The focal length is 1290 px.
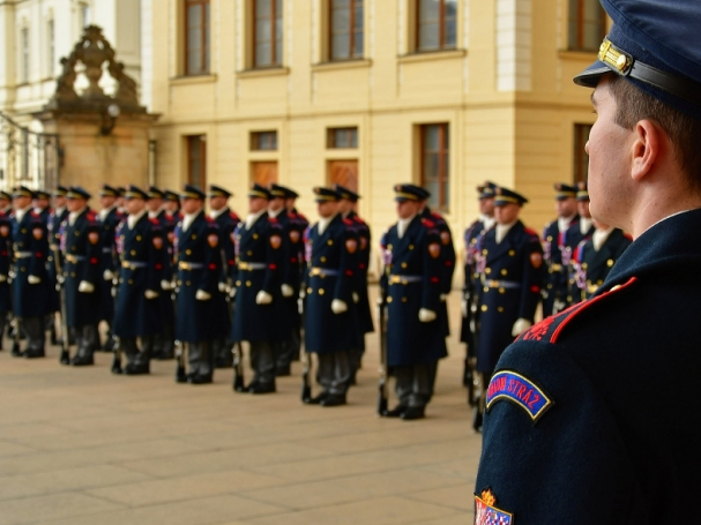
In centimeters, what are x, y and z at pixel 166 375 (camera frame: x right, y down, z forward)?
(-197, 121, 1384)

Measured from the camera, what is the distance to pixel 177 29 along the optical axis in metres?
29.2

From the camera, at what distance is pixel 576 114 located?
23.1 metres

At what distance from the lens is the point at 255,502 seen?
7.53 metres

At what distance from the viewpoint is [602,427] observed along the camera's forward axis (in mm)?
1537

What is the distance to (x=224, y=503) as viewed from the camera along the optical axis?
7502 mm

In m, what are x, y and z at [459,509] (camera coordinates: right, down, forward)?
(0.63, 1.42, 7.39)

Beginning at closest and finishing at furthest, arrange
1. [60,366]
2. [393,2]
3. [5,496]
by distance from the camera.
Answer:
[5,496], [60,366], [393,2]

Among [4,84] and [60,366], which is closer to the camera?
[60,366]

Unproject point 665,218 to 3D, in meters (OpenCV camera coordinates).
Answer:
(0.43, -0.06, 1.73)

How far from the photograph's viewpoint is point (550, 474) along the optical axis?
156cm

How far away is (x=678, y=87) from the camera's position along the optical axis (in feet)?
5.56

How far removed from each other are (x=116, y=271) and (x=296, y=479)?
23.9ft

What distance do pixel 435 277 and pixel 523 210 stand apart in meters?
11.7

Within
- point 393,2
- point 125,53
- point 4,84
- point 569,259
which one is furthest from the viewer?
point 4,84

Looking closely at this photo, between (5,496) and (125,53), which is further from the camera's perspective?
(125,53)

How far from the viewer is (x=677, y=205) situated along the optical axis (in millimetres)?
1734

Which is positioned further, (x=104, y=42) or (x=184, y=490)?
(x=104, y=42)

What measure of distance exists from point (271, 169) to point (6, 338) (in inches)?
421

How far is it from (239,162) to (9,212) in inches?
446

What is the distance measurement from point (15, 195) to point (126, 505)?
9.87 meters

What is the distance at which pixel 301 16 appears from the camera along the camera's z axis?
26407 mm

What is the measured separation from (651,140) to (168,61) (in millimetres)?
28567
